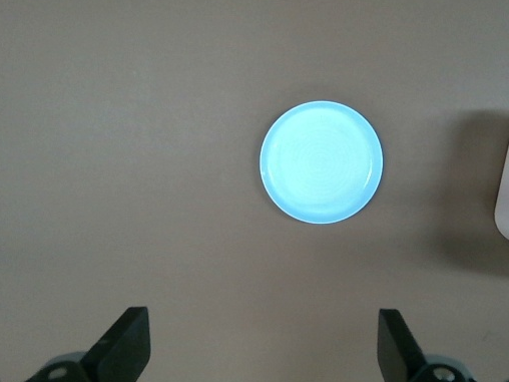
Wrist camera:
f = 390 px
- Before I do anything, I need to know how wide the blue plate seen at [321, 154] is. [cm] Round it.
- Around 19 cm
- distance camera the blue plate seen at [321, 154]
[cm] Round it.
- Around 60 cm
